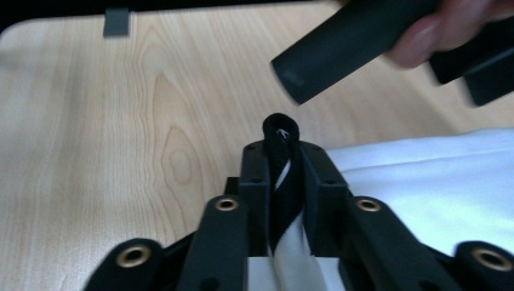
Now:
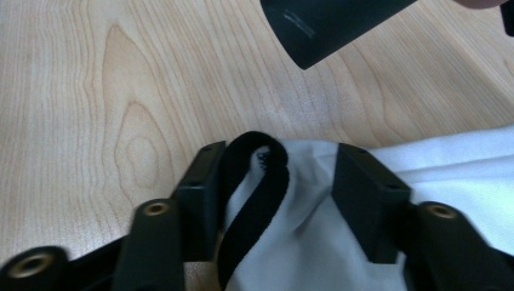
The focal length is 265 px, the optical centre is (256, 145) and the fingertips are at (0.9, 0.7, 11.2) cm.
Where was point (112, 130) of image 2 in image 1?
[159, 145]
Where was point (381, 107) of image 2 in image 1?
[354, 133]
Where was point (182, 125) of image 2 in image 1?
[208, 143]
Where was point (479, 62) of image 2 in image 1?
[434, 102]
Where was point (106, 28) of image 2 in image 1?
[154, 76]
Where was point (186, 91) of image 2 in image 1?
[210, 120]
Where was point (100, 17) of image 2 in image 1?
[150, 69]
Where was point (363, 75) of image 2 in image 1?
[340, 111]
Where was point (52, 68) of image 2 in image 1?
[119, 104]
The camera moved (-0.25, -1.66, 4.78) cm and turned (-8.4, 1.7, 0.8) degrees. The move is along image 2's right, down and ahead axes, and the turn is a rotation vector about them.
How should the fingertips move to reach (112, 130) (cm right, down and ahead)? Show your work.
In image 1: (159, 145)
Lens distortion: small
With the camera's turn undone = (159, 145) rotated by (8.4, -1.7, -0.8) degrees = (149, 107)
Disparity in x = 149 − 112 = 37 px
Pixels from centre = 149 − 256 = -107 px
Depth = (focal length × move right − pixels from centre × move ahead) ÷ disparity = (265 × (-0.25) − (-107) × 4.78) ÷ 37 = (-66.25 − (-511.46)) ÷ 37 = 445.21 ÷ 37 = 12.0 cm
Right of the camera = (x − centre x) × depth ÷ focal length = (112 − 256) × 12.0 ÷ 265 = -6.5 cm
Down from the camera = (y − centre y) × depth ÷ focal length = (130 − 145) × 12.0 ÷ 265 = -0.7 cm
Offset = (right, down, depth) − fingertips = (-6.5, -0.7, 12.0) − (0.9, 0.7, 11.2) = (-7.4, -1.4, 0.8) cm
If I closed now, would that point be between the fingertips? no
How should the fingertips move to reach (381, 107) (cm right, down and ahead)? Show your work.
In image 1: (354, 133)
Lens distortion: small
With the camera's turn undone = (354, 133) rotated by (8.4, -1.7, -0.8) degrees = (346, 93)
Disparity in x = 346 − 381 = -35 px
Pixels from centre = 346 − 256 = 90 px
Depth = (focal length × move right − pixels from centre × move ahead) ÷ disparity = (265 × (-0.25) − 90 × 4.78) ÷ (-35) = (-66.25 − 430.2) ÷ (-35) = -496.45 ÷ (-35) = 14.2 cm
Right of the camera = (x − centre x) × depth ÷ focal length = (381 − 256) × 14.2 ÷ 265 = 6.7 cm
Down from the camera = (y − centre y) × depth ÷ focal length = (107 − 145) × 14.2 ÷ 265 = -2.0 cm
Offset = (right, down, depth) − fingertips = (6.7, -2.0, 14.2) − (0.9, 0.7, 11.2) = (5.8, -2.7, 3.0) cm
If I closed now, would that point be between the fingertips? no
